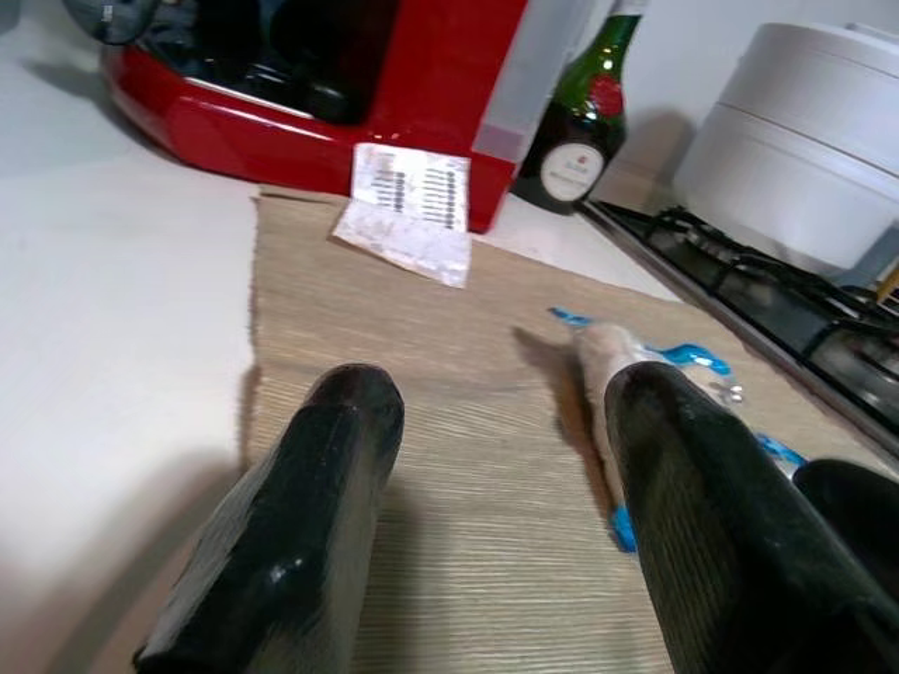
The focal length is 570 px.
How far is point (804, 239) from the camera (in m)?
0.51
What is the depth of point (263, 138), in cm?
30.7
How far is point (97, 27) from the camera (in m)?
0.29
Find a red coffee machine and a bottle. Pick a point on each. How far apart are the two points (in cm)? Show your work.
Red coffee machine: pixel (257, 90), depth: about 32.5 cm
Bottle: pixel (582, 132), depth: about 51.2 cm
Offset in the image plane: about 23.1 cm
Depth offset = 51.2 - 32.5 = 18.7 cm
Distance = sqrt(offset in the image plane^2 + depth offset^2) = sqrt(23.1^2 + 18.7^2) = 29.7 cm
